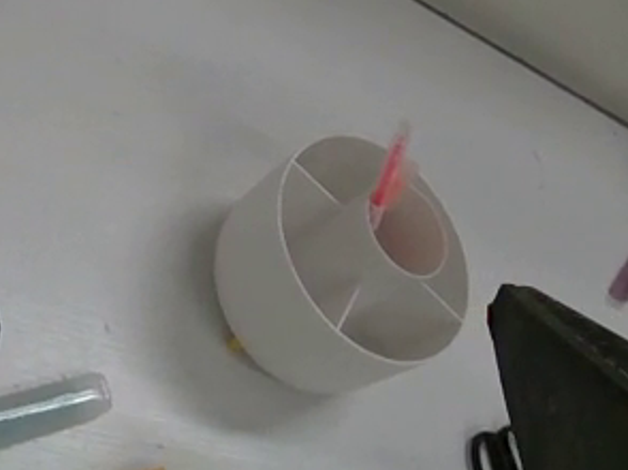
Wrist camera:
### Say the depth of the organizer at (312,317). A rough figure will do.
Approx. 452 mm.

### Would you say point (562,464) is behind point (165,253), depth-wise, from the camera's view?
No.

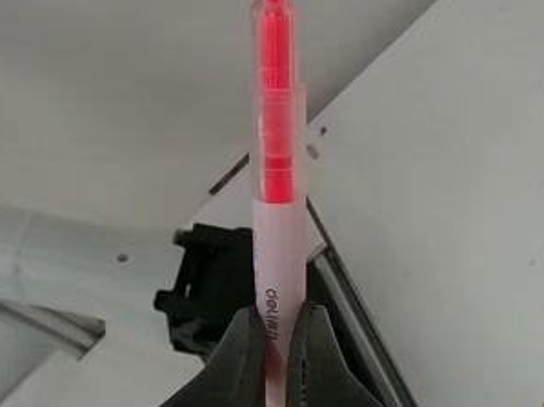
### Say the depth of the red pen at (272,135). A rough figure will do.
Approx. 125 mm.

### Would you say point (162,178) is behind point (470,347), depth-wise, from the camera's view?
Yes.

